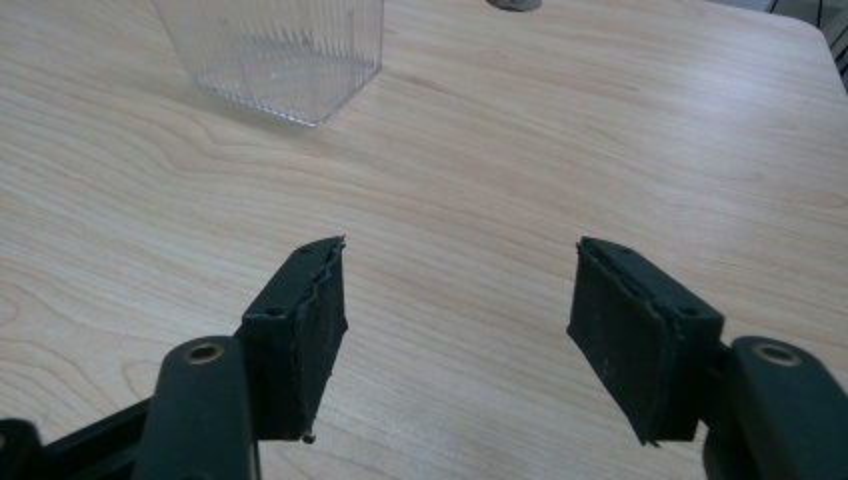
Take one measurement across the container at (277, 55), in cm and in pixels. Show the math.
Real span ≈ 11.7 cm
Edges: (183, 63), (381, 63)
Span in the image = 381 - 183 = 198 px
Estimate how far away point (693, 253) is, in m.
0.202
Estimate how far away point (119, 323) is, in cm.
16.7
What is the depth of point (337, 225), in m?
0.203
